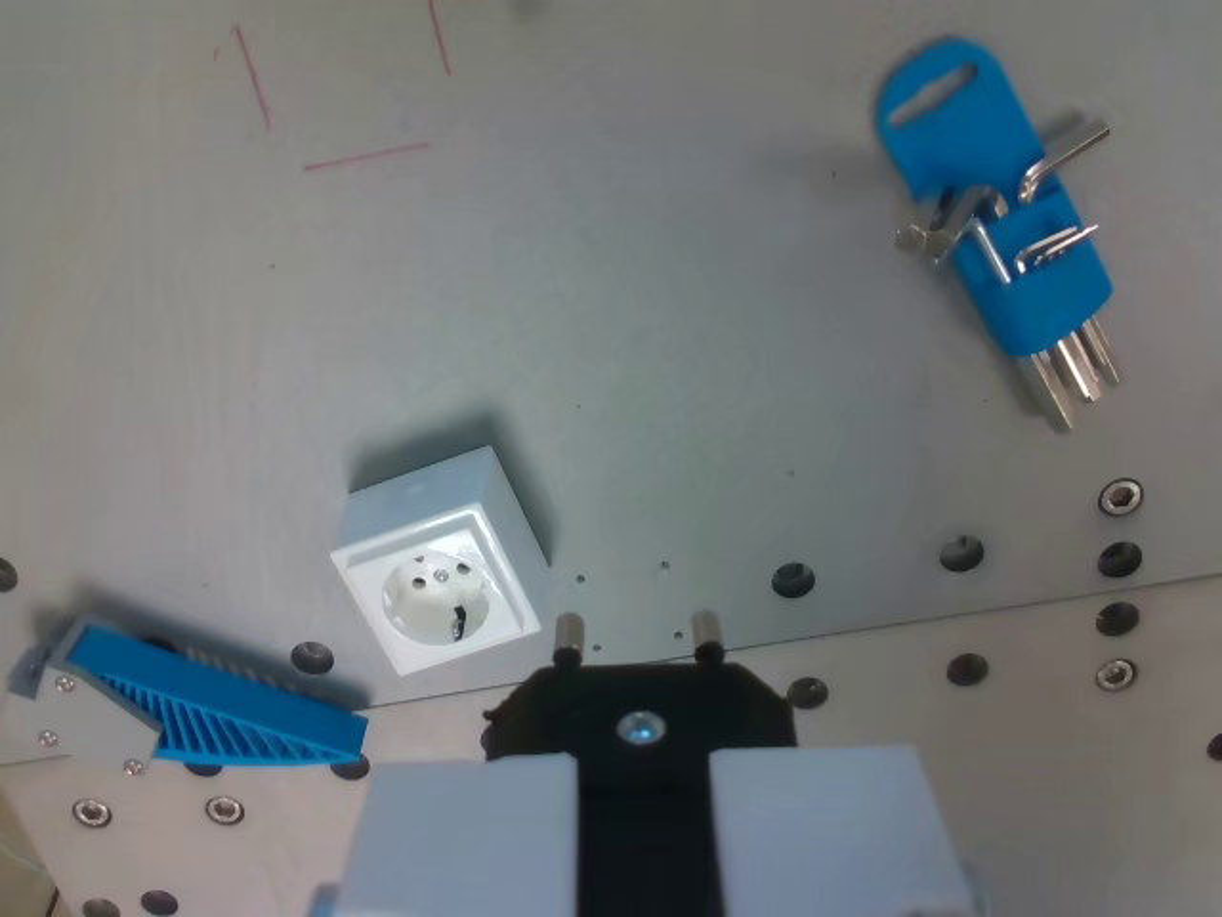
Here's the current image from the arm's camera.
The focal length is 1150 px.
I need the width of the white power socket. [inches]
2.7
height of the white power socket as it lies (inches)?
1.9
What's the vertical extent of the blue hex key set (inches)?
1.6
